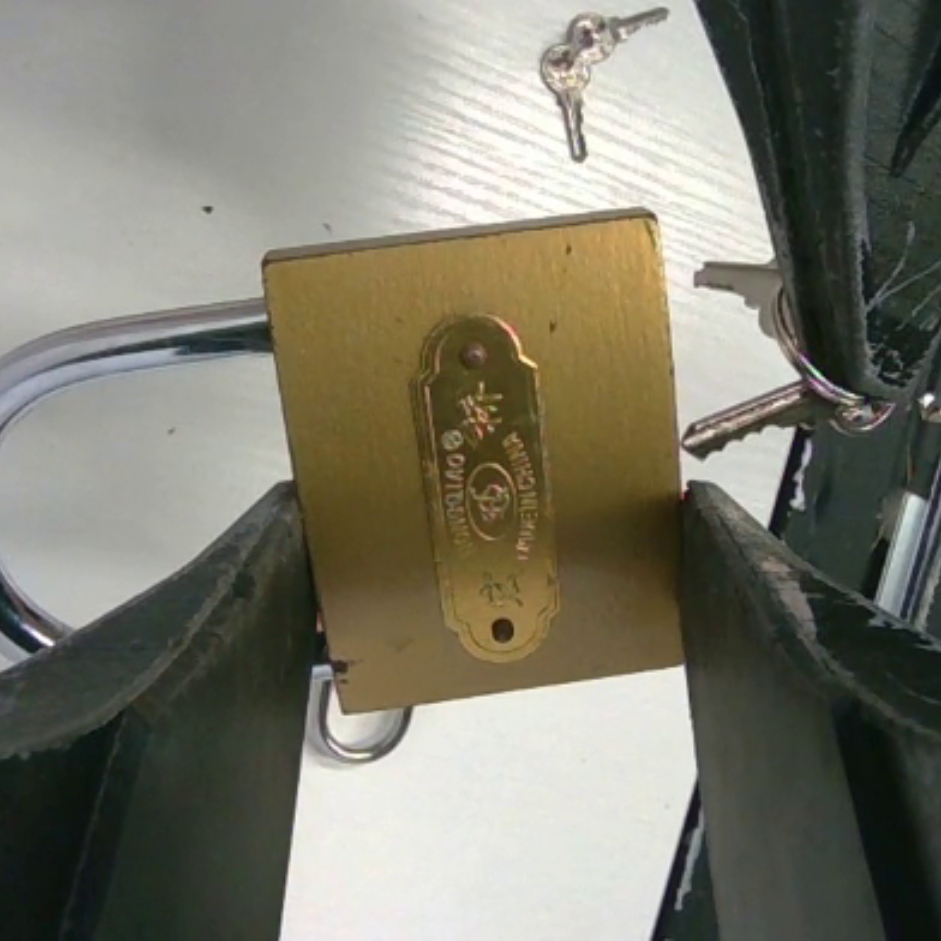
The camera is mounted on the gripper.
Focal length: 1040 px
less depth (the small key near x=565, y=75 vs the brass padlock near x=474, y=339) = brass padlock
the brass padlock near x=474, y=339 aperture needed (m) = 0.049
